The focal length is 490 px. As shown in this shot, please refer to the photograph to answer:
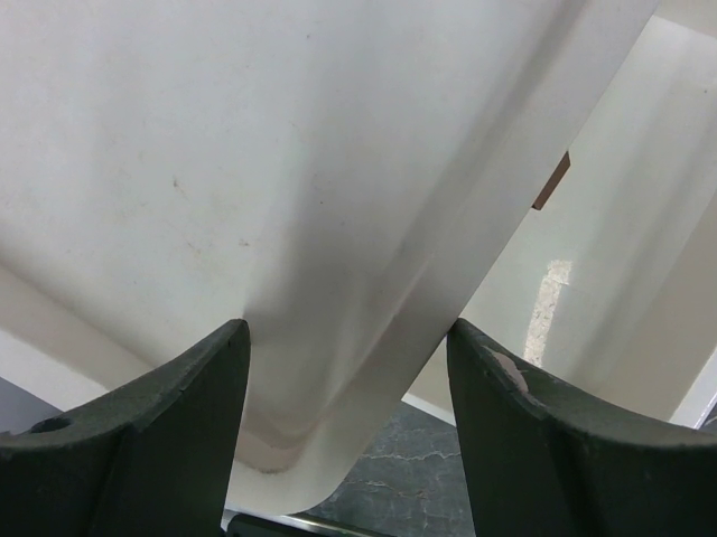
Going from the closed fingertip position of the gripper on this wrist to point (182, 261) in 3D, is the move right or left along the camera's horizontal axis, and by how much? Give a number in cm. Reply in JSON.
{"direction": "left", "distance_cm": 5.2}

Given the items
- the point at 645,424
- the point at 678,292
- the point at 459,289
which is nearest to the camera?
the point at 645,424

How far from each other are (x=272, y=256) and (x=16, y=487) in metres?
0.104

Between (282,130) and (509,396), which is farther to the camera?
(282,130)

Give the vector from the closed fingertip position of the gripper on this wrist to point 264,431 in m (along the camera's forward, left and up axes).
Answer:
(0.004, 0.026, -0.033)

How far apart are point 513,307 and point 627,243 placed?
0.240 feet

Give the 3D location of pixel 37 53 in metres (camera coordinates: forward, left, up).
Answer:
(0.154, 0.104, 0.070)

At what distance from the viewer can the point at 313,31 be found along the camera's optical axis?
138 mm

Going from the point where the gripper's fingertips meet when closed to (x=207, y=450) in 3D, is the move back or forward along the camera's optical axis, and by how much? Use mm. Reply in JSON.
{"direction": "back", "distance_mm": 46}

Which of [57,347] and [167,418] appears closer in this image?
[167,418]

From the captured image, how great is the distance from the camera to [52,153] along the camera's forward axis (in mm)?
157

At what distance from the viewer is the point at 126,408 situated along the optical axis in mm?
81

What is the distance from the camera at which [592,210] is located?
0.278m

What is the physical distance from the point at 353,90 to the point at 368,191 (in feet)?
0.096

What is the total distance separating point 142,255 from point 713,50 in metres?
0.301

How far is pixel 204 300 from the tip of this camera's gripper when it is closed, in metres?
0.046

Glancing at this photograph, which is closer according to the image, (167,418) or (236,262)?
(167,418)

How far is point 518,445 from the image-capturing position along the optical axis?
86 millimetres

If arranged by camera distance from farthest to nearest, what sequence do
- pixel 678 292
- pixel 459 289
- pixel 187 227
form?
pixel 678 292, pixel 187 227, pixel 459 289

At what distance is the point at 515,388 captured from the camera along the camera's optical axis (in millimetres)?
91

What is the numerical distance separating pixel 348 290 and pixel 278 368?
34 millimetres

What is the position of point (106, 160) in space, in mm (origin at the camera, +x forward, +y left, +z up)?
(153, 81, 35)

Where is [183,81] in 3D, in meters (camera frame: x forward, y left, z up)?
(0.146, 0.053, 0.057)

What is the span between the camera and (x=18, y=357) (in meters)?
0.139

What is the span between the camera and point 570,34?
0.119 meters

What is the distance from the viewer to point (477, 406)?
0.112 metres

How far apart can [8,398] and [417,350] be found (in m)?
0.457
